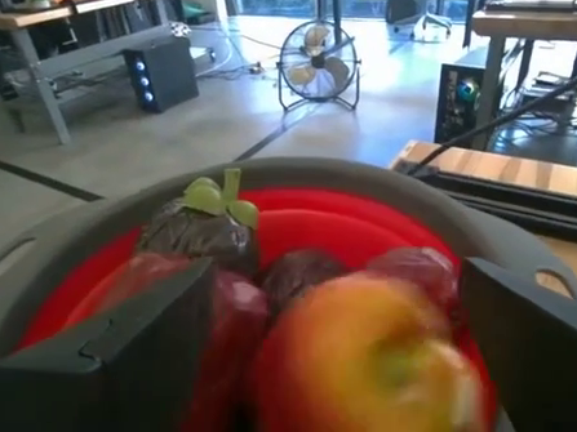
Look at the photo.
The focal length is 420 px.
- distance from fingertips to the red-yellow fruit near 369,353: 0.9 inches
